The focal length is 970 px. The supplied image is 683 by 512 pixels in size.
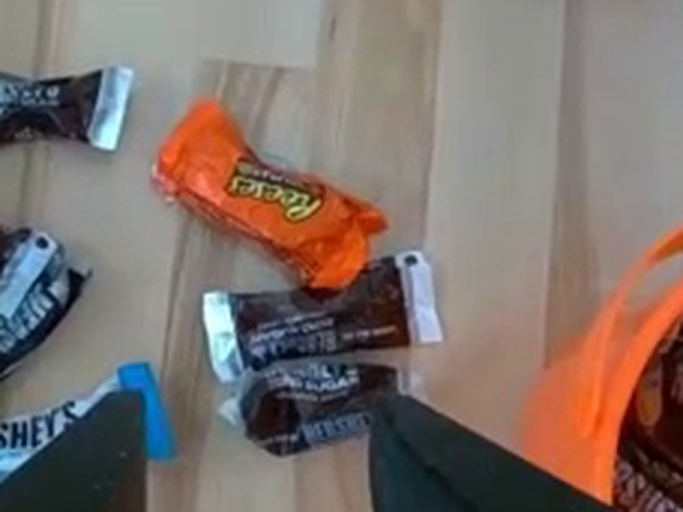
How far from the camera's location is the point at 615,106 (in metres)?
0.364

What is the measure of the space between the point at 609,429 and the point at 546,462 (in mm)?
76

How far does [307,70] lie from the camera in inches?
13.78

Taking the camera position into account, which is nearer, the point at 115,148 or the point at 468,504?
the point at 468,504

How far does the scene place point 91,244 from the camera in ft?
1.093

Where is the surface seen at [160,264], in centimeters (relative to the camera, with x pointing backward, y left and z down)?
(-33.6, 6.4, 0.3)

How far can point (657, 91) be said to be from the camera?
36.7 centimetres

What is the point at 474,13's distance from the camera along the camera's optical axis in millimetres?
360

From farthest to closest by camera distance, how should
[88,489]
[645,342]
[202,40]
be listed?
[202,40] → [645,342] → [88,489]

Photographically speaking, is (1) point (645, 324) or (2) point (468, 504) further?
(1) point (645, 324)

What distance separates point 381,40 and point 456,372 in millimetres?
120

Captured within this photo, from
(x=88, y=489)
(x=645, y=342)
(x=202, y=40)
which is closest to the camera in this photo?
(x=88, y=489)

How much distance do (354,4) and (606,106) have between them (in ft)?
0.314

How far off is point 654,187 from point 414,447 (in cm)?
29.2

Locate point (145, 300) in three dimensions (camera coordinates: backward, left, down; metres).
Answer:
(-0.334, 0.069, 0.016)

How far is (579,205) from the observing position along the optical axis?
35.9 centimetres

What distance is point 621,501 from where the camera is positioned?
0.332 meters

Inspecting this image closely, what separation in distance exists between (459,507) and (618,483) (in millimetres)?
267

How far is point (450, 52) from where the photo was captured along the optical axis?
35.8 centimetres

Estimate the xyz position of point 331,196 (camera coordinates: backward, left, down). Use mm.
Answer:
(-329, 5, -20)

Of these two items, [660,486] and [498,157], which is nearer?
[660,486]

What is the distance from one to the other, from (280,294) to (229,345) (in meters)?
0.025

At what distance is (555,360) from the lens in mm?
348
